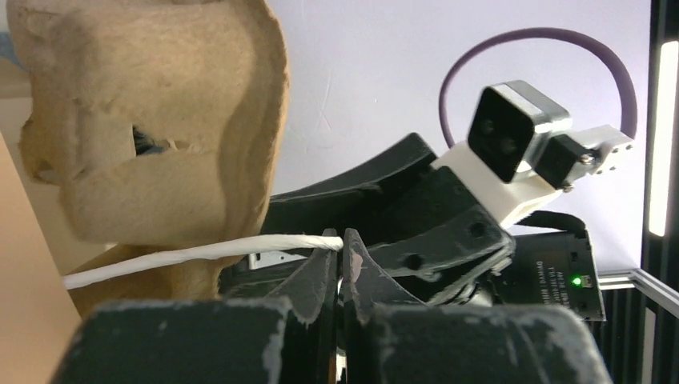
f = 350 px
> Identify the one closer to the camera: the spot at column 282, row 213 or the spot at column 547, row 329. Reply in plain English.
The spot at column 547, row 329 is closer to the camera.
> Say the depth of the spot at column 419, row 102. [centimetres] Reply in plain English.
77.6 centimeters from the camera.
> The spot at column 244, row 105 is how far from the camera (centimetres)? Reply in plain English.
13.7 centimeters.
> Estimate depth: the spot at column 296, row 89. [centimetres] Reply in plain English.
79.2 centimeters from the camera.
